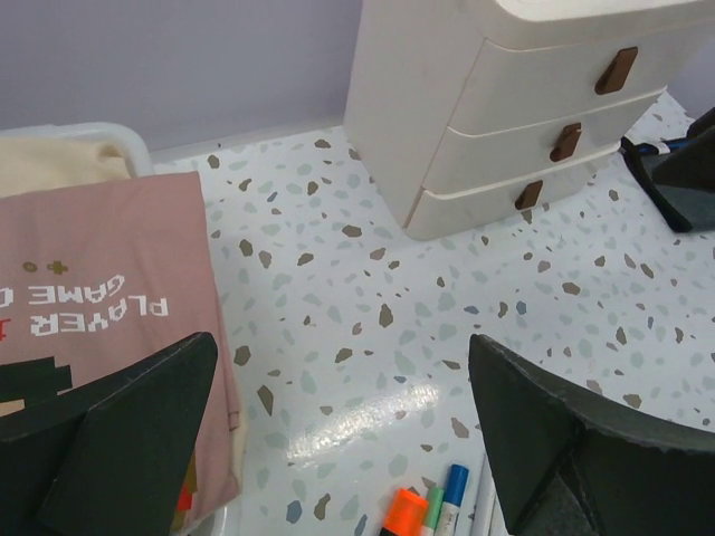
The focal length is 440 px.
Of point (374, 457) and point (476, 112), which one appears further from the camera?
point (374, 457)

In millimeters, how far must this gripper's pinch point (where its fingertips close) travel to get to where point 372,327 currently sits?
277

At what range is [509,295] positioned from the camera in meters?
0.467

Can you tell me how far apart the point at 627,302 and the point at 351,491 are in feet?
1.204

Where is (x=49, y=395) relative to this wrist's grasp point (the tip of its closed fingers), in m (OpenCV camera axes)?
(-0.153, 0.039, 0.073)

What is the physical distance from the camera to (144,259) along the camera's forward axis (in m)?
0.288

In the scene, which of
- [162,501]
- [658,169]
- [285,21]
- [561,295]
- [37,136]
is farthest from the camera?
[561,295]

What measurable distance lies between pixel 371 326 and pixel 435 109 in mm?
205

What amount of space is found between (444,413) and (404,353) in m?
0.065

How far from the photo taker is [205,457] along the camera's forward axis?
0.772 feet

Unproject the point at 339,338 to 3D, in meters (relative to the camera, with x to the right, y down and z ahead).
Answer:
(-0.024, 0.063, 0.411)

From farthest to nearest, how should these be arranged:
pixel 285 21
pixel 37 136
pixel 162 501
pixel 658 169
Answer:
1. pixel 285 21
2. pixel 37 136
3. pixel 658 169
4. pixel 162 501

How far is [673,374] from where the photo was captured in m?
0.453

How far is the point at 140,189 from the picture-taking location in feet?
1.046

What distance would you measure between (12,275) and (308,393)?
230 mm

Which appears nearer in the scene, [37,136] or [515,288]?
[37,136]

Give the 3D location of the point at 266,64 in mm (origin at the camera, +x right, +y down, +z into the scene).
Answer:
(-105, -221, 460)

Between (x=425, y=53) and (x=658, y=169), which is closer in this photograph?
(x=658, y=169)

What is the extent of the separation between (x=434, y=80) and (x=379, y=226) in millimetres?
172

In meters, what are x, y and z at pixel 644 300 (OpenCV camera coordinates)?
(0.320, 0.034, 0.494)

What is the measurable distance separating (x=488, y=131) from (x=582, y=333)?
246 millimetres

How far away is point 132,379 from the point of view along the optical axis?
99mm

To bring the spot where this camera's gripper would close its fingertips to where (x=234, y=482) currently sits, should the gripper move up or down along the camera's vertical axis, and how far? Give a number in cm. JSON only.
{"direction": "down", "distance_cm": 9.0}

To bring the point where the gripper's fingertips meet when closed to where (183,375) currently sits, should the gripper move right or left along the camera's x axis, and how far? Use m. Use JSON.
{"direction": "left", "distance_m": 0.042}

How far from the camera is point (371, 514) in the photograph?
1.135ft

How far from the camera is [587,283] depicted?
0.492 metres

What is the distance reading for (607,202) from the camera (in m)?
0.559
